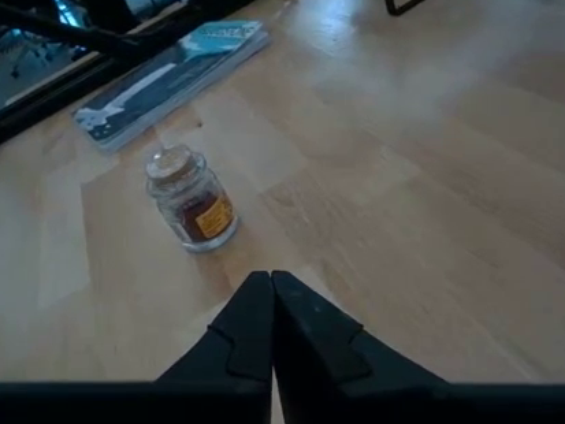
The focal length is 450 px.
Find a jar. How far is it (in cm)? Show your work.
Position in the image: (184, 183)
Edges: (162, 151), (218, 245)
Apparent size = √((218 − 162)² + (245 − 151)²) = 109 px
Actual size ≈ 6.7 cm
Depth = focal length × actual size / apparent size = 450 × 6.7 / 109 = 27.7 cm
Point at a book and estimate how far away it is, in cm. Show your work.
Position in the image: (132, 106)
Edges: (89, 134), (255, 20)
Apparent size = √((255 − 89)² + (134 − 20)²) = 201 px
Actual size ≈ 21.7 cm
Depth = focal length × actual size / apparent size = 450 × 21.7 / 201 = 48.6 cm
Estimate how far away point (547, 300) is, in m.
0.179
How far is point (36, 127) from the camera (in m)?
0.578
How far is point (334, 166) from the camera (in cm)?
29.1
